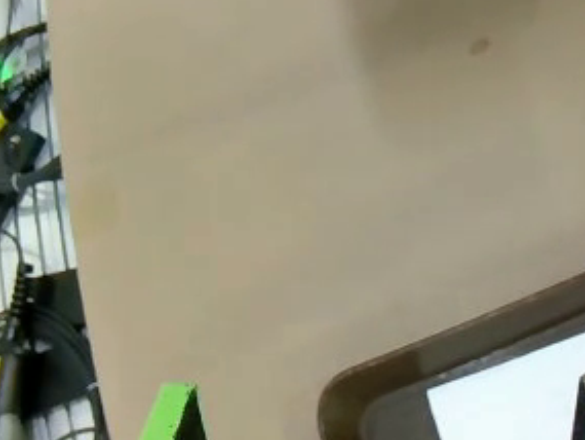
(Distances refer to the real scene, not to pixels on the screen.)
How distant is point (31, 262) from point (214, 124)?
0.249 m

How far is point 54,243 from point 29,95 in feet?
0.533

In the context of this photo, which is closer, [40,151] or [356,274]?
[356,274]

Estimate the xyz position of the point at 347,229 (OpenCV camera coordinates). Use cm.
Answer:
(3.5, 0.6, 47.2)

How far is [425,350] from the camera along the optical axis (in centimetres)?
43.5

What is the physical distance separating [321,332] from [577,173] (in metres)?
0.184

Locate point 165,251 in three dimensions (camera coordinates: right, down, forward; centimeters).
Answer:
(-8.9, 2.3, 51.7)

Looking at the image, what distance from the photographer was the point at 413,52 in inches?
19.24

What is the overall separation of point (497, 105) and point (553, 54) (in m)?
0.050

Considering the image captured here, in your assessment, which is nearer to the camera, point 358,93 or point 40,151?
point 358,93

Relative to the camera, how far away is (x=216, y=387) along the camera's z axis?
1.551ft

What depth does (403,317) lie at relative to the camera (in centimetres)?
44.2

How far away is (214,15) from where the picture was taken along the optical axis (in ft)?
1.846

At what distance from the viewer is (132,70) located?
579 mm

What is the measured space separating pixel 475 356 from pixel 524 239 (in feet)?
0.247

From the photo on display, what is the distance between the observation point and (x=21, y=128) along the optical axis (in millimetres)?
701

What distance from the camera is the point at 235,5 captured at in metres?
0.559

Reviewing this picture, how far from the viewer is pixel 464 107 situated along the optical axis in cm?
46.3

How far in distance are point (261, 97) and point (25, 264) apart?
0.930 ft

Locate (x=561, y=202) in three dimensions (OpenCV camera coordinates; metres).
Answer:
(0.158, -0.009, 0.422)

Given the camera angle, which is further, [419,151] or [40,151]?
[40,151]
